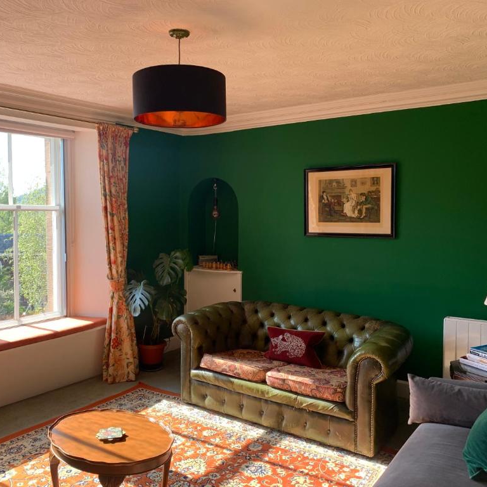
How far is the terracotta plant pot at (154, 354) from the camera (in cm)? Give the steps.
Endpoints: (152, 344), (152, 370)
Physical size ~ 28.0 cm
Apparent size = 370 - 344 = 26 px
Focal length ~ 510 px
Depth = focal length * physical size / apparent size = 510 * 28.0 / 26 = 549.2 cm
